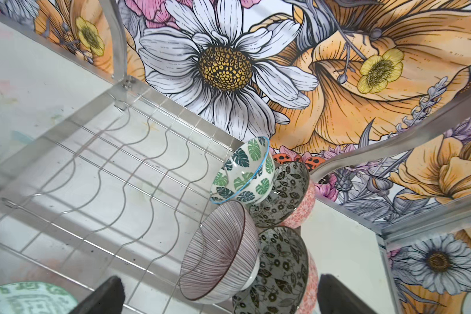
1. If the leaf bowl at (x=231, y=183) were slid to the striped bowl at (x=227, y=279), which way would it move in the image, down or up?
down
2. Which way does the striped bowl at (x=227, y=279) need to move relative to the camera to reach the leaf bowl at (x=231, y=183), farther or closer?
farther
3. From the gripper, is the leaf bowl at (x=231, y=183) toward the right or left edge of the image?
right
